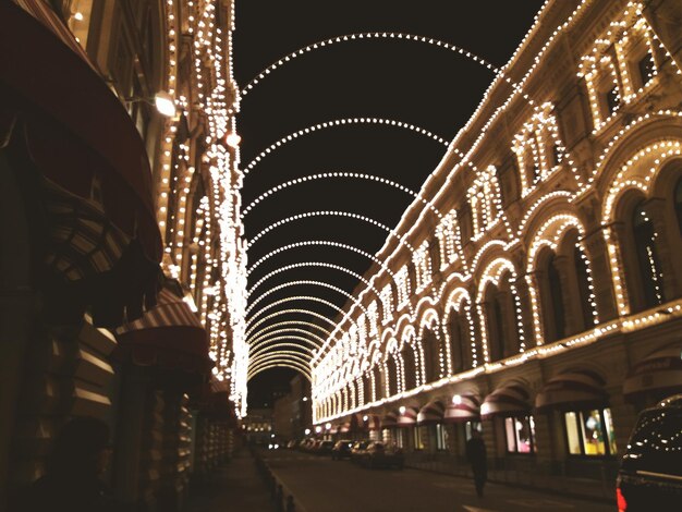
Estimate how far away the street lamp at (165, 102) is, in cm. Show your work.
Endpoints: (157, 92), (172, 117)
True size ≈ 32.4 cm
Size in pixels = √((172 - 157)² + (117 - 92)²) = 29 px
Focal length ≈ 610 px
Distance from the camera = focal length × true size / size in pixels = 610 × 32.4 / 29 = 681.5 cm
